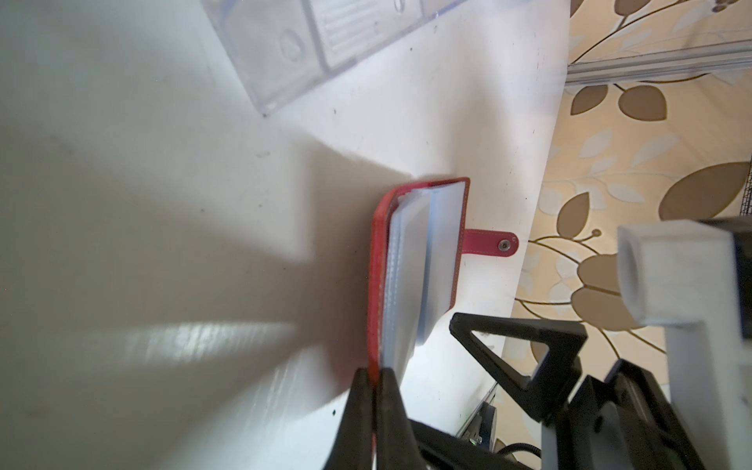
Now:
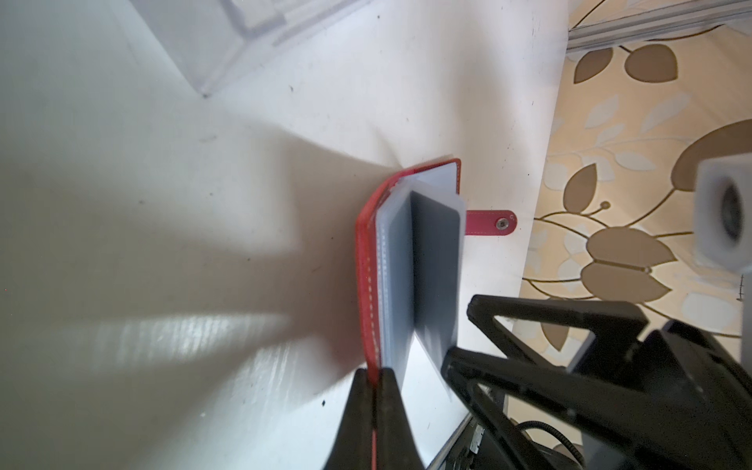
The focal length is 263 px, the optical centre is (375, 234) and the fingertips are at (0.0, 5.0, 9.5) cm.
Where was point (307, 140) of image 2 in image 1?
[343, 157]
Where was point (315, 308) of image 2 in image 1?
[325, 319]
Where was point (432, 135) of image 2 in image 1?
[447, 157]
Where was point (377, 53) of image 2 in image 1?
[407, 81]
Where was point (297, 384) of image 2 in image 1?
[301, 394]
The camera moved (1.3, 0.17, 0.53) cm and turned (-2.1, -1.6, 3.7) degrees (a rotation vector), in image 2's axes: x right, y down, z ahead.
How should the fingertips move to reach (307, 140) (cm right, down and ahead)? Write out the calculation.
Match in image 1: (343, 157)
Lens distortion: small
With the camera's turn undone = (343, 157) rotated by (2.1, 1.6, -3.7) degrees = (345, 149)
Parallax in x = 345 - 307 = 38 px
Pixels from centre = 345 - 375 = -30 px
Depth = (focal length · move right - pixels from centre · move ahead) / parallax = (263 · 1.3 - (-30) · 0.53) / 38 = (341.9 - (-15.9)) / 38 = 357.8 / 38 = 9.4 cm
Right of the camera ≈ -2.4 cm
Down from the camera ≈ -3.1 cm
Offset = (right, down, depth) - fingertips = (-2.4, -3.1, 9.4) - (0.0, 5.0, 9.5) = (-2.4, -8.1, -0.1) cm
Between the fingers? no
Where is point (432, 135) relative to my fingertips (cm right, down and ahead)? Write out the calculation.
Match in image 1: (447, 157)
Lens distortion: small
With the camera's turn undone = (447, 157) rotated by (2.1, 1.6, -3.7) degrees = (450, 141)
Parallax in x = 450 - 432 = 18 px
Pixels from centre = 450 - 375 = 75 px
Depth = (focal length · move right - pixels from centre · move ahead) / parallax = (263 · 1.3 - 75 · 0.53) / 18 = (341.9 - 39.75) / 18 = 302.15 / 18 = 16.8 cm
Right of the camera ≈ 3.6 cm
Down from the camera ≈ -5.9 cm
Offset = (right, down, depth) - fingertips = (3.6, -5.9, 16.8) - (0.0, 5.0, 9.5) = (3.6, -10.9, 7.3) cm
Between the fingers? no
